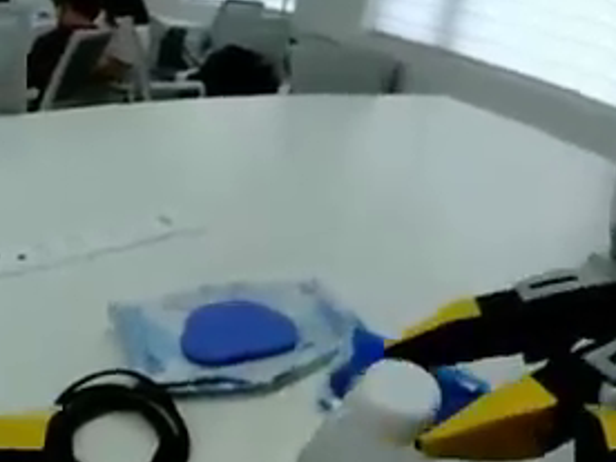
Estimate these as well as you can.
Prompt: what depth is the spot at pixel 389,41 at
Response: 251.7 cm

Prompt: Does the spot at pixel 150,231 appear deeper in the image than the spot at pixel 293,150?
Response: no

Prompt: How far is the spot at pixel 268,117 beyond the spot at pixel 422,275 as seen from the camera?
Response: 50.1 cm

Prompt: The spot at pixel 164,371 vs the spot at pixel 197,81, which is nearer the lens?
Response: the spot at pixel 164,371

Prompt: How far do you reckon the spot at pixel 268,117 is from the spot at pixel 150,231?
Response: 58.3 cm

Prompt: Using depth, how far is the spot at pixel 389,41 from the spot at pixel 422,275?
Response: 226.4 cm

